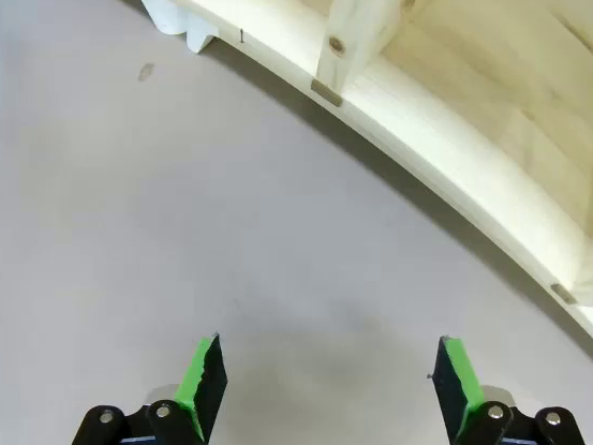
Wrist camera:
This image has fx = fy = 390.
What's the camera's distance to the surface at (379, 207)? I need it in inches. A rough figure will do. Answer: Estimated at 10 in.
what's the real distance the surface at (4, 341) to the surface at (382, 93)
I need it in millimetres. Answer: Around 316 mm.
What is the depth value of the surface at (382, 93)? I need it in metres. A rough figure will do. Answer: Maybe 0.21 m.
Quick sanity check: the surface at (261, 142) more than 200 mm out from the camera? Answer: yes
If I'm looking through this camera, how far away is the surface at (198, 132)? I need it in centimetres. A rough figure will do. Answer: Approximately 27 cm.
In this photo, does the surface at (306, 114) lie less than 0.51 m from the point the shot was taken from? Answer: yes
